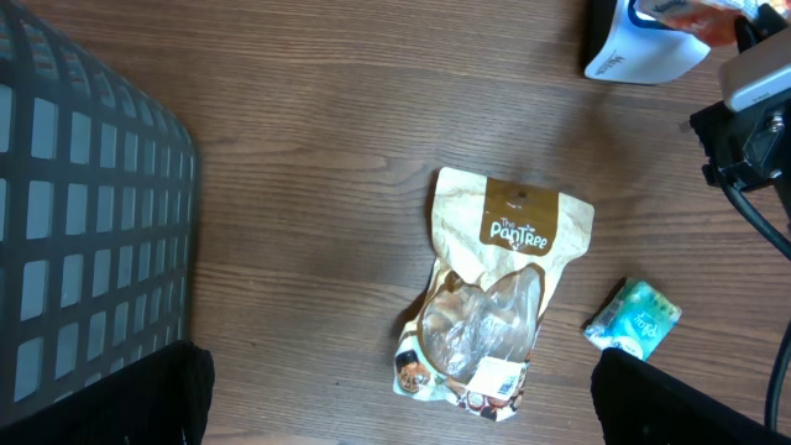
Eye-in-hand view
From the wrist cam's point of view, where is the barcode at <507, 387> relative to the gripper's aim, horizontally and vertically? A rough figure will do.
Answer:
right 10cm, down 23cm
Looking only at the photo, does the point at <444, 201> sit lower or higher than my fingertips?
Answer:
higher
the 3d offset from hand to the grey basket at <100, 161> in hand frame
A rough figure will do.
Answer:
left 17cm, up 1cm, forward 14cm
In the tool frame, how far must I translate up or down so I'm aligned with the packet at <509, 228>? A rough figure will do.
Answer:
down 9cm
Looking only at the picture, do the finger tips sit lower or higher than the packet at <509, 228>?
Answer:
lower
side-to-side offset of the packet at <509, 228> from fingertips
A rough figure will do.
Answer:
right 10cm
